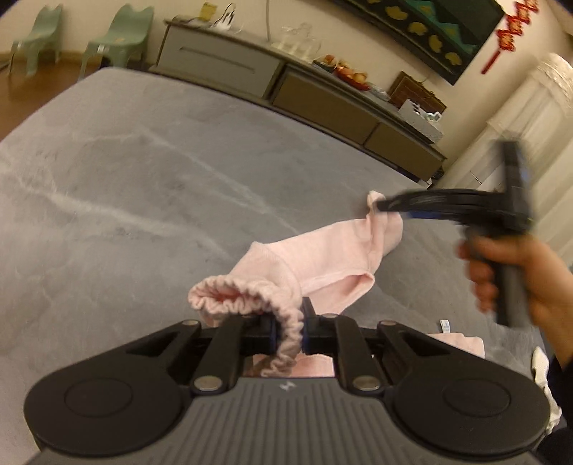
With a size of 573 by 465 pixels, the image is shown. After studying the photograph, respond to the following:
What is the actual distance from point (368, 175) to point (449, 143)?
1.743 metres

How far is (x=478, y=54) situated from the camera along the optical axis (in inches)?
43.27

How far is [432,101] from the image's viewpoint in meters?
1.386

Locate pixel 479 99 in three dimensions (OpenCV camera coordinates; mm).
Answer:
(1384, -1063, 1353)

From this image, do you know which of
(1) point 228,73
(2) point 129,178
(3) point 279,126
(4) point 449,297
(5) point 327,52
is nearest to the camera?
(2) point 129,178

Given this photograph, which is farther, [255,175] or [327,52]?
[327,52]

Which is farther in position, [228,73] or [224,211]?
[228,73]

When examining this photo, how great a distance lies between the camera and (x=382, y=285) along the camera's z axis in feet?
0.946

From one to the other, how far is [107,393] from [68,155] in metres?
0.266

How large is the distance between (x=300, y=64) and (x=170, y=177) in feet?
3.728

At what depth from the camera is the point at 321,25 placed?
1.119m

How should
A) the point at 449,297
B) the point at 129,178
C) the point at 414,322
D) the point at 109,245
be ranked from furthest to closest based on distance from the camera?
the point at 449,297 > the point at 414,322 > the point at 129,178 > the point at 109,245

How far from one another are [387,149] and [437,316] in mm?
1283

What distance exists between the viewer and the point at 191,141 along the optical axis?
11.56 inches

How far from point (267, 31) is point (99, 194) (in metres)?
1.503

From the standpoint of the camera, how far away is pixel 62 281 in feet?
0.446

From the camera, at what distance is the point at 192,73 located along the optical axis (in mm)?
1057

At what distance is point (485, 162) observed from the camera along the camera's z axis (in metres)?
1.411

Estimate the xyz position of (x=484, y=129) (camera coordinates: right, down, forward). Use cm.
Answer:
(139.3, -82.7, 139.3)

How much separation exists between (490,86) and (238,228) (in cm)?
213.3

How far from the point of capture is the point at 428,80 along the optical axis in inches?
52.23

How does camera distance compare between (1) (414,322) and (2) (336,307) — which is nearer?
(2) (336,307)

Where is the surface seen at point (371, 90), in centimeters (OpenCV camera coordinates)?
(49.2, -91.5, 133.6)
